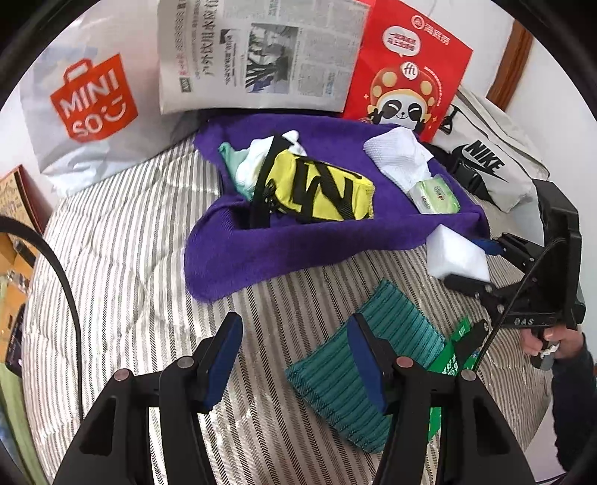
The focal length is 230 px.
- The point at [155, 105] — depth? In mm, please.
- 177 millimetres
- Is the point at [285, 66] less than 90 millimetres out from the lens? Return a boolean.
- false
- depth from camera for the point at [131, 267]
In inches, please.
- 6.4 inches
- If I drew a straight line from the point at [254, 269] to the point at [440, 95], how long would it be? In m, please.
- 0.448 metres
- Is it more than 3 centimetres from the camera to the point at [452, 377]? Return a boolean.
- true
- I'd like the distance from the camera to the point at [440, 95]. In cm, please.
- 27.8 centimetres
